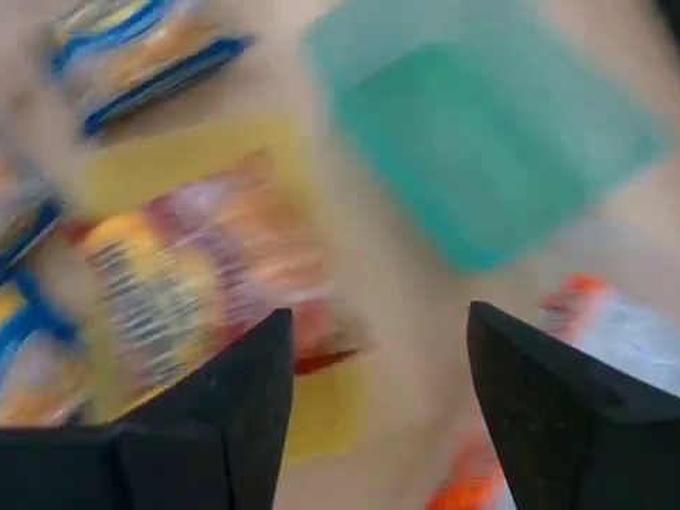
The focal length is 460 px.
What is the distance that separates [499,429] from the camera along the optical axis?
0.288 ft

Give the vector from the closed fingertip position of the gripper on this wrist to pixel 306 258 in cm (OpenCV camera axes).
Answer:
(-2.5, -1.7, 11.2)

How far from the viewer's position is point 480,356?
9.4cm

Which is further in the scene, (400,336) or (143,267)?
(400,336)

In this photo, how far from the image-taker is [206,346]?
7.99 inches

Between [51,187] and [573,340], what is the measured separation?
34.1 centimetres

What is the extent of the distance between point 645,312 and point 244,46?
0.316 metres

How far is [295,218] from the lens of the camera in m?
0.232

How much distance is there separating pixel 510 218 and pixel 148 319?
8.92 inches

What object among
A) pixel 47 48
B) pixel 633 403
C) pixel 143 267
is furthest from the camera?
pixel 47 48

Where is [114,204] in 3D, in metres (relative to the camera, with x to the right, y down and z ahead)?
(-0.129, -0.029, 0.261)

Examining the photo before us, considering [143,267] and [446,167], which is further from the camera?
[446,167]

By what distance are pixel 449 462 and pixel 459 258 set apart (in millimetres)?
122

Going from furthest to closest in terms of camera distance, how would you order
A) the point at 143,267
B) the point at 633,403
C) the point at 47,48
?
the point at 47,48 → the point at 143,267 → the point at 633,403

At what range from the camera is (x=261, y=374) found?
0.246 feet

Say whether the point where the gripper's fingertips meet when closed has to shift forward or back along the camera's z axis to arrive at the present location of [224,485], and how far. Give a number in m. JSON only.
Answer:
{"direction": "back", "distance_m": 0.050}

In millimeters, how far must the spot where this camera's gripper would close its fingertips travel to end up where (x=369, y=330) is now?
178

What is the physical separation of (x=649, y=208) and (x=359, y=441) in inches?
9.42

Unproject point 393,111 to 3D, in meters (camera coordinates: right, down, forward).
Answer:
(0.038, -0.104, 0.333)

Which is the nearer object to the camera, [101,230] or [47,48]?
[101,230]

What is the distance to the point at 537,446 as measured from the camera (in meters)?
0.074

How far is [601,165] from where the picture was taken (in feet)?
0.969

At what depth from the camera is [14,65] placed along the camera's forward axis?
14.15 inches

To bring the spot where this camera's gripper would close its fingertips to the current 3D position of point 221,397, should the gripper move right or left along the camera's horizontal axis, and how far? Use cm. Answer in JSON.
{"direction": "left", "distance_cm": 2.6}

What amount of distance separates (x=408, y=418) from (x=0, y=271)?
0.270m

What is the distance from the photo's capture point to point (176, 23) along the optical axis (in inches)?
12.83

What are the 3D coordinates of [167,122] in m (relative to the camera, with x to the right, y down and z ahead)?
(-0.127, -0.098, 0.337)
